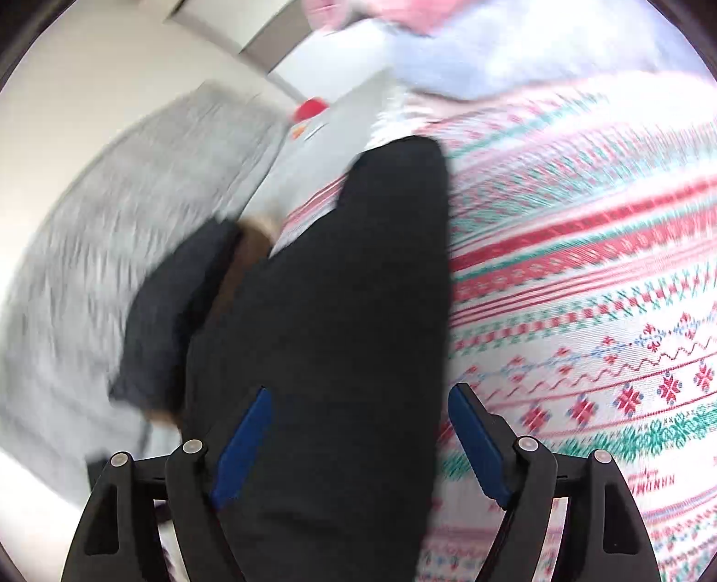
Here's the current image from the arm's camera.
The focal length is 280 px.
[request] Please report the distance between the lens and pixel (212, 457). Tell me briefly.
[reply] From where the picture was taken, pixel (212, 457) is about 0.06 meters away.
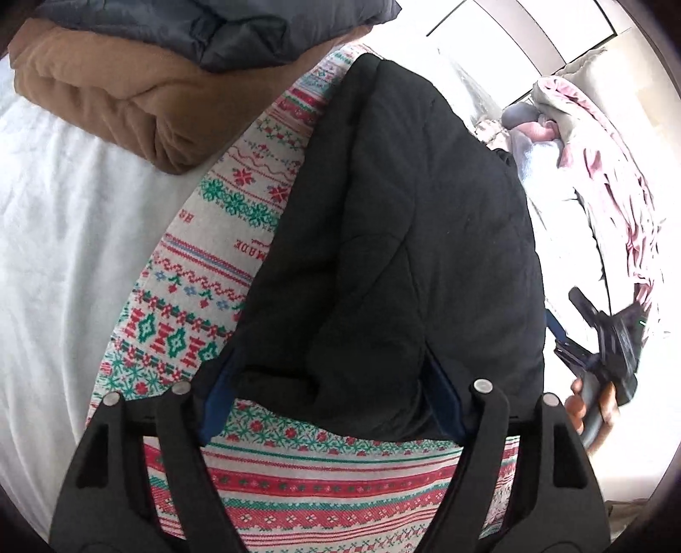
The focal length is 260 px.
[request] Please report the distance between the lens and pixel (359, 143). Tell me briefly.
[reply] From where the picture was taken, pixel (359, 143) is about 0.14 meters away.
